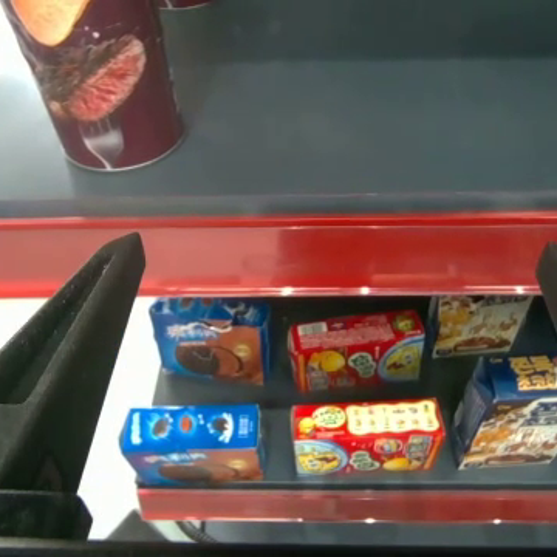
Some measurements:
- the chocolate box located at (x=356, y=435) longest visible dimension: 14 cm
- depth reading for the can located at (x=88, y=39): 21 cm
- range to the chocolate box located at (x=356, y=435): 47 cm
